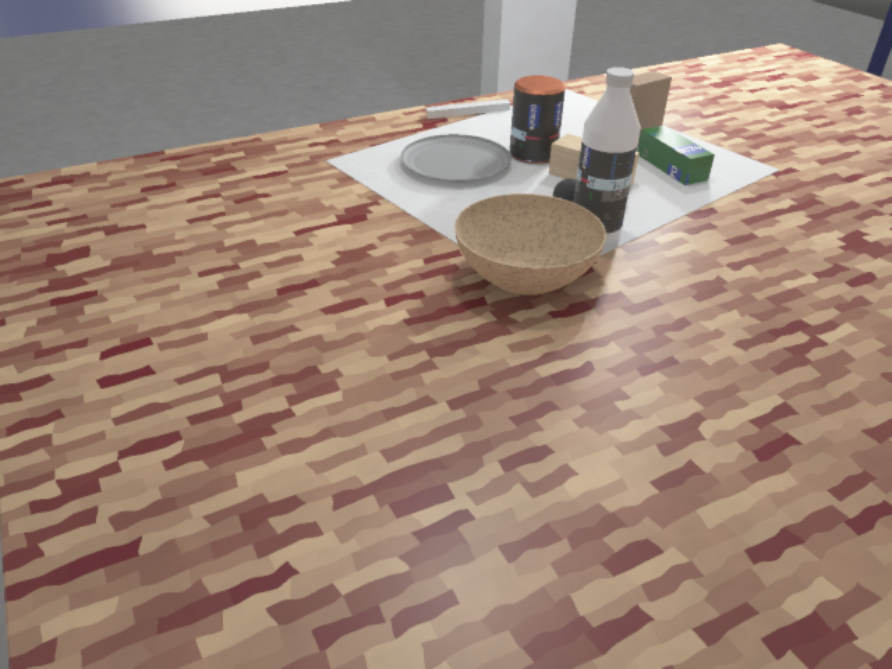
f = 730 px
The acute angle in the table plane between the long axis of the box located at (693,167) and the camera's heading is 25°.
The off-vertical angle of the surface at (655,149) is 0°.
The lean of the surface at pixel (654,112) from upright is 0°.
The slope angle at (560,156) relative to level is 90°.
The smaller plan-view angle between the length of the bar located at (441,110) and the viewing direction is 71°.
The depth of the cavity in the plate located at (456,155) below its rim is 1 cm.
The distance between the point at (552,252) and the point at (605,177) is 11 cm.
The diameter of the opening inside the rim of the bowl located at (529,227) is 16 cm.
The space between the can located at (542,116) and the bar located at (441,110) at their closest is 15 cm.
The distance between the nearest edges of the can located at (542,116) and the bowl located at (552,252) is 22 cm.
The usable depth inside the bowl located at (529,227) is 6 cm.
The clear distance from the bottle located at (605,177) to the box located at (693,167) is 17 cm.
